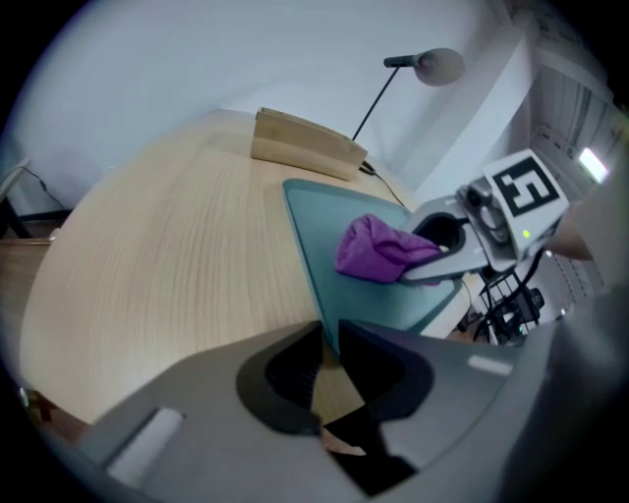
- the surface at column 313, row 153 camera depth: 252 mm.
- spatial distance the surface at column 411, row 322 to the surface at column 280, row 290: 149 mm.
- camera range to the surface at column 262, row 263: 120 mm.
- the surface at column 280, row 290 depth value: 112 mm.
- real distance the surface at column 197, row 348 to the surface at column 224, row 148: 315 mm.
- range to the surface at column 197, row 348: 65 mm.
